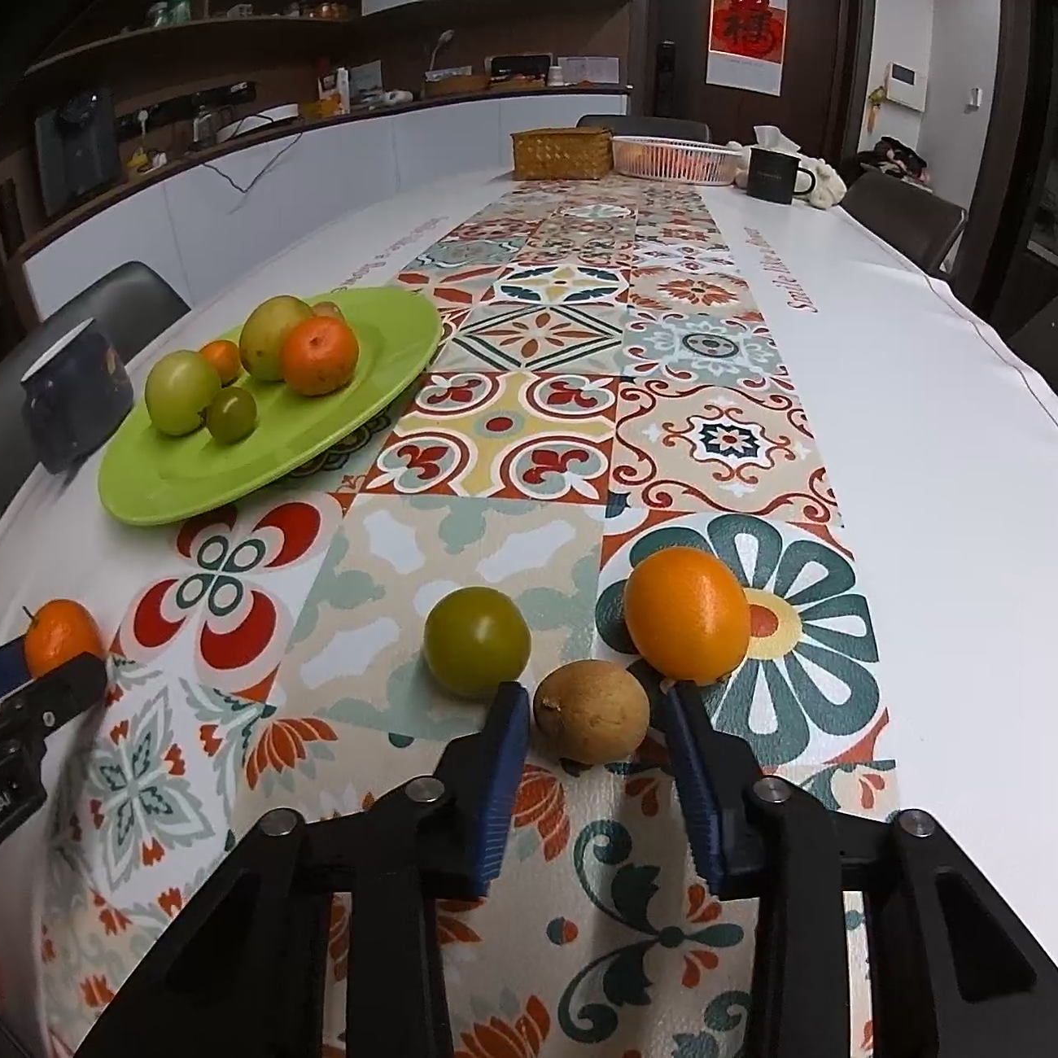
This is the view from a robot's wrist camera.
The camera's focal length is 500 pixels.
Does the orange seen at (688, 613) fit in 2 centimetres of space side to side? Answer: nope
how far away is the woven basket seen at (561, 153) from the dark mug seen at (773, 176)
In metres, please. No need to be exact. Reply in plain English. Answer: The dark mug seen at (773, 176) and the woven basket seen at (561, 153) sit about 0.36 metres from each other.
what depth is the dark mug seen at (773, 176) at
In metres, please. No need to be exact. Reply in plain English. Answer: From the lens, the dark mug seen at (773, 176) is about 0.62 metres away.
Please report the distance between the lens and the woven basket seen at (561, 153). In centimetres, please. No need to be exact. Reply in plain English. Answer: The camera is separated from the woven basket seen at (561, 153) by 65 centimetres.
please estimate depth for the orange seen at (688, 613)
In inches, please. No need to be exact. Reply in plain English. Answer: The depth of the orange seen at (688, 613) is 5 inches.
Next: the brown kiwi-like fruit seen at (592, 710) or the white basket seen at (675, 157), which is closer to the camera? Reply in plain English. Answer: Between the brown kiwi-like fruit seen at (592, 710) and the white basket seen at (675, 157), the lens is nearest to the brown kiwi-like fruit.
